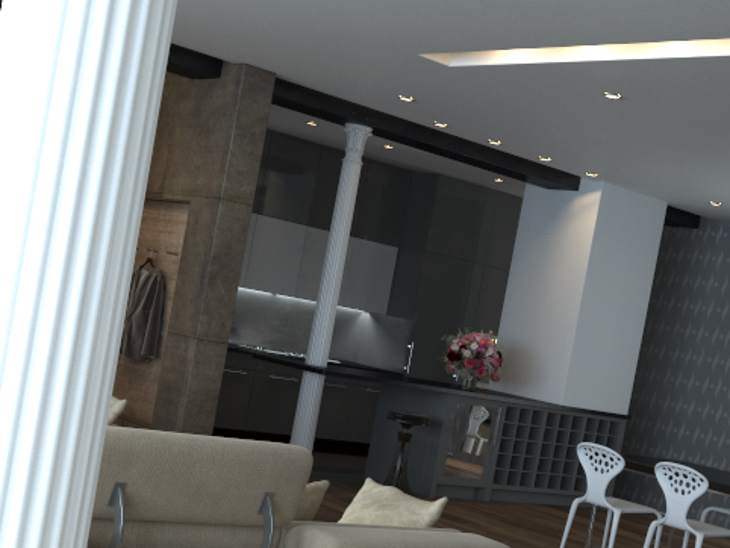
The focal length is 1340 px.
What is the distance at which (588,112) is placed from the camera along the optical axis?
29.5 feet

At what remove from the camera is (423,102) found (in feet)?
32.3

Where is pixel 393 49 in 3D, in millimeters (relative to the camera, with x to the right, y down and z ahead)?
(175, -1342, 8225)

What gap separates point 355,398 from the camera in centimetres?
1346

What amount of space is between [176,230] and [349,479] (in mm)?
2717

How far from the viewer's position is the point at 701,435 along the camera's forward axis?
510 inches

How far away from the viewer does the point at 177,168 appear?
1022 cm

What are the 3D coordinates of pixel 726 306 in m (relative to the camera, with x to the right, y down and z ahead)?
(3.55, 0.31, 13.01)

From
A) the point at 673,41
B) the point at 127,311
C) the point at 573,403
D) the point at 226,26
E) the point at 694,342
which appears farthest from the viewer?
the point at 694,342

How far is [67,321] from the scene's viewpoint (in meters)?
1.34

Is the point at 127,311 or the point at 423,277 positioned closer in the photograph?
the point at 127,311

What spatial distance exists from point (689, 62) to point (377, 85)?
9.84 feet

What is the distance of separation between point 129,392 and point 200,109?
223cm

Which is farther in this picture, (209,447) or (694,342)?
(694,342)

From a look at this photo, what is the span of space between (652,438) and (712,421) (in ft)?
2.51

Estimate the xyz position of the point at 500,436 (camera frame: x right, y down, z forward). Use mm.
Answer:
(1186, 1424, 11659)

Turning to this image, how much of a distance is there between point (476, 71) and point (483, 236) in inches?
238

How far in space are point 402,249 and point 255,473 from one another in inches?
402

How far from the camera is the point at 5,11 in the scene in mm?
1382

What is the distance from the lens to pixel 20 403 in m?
1.32

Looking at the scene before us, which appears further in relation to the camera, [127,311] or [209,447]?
[127,311]

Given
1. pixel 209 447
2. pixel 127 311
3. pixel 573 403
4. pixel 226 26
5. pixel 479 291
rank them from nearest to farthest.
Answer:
pixel 209 447 → pixel 226 26 → pixel 127 311 → pixel 573 403 → pixel 479 291

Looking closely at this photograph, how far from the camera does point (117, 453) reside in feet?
12.2
